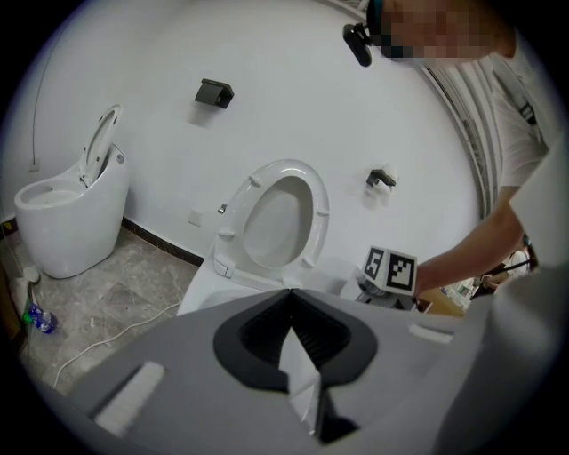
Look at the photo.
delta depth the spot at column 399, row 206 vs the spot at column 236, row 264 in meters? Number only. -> 0.453
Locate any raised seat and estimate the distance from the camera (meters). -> column 276, row 221, 0.483 m
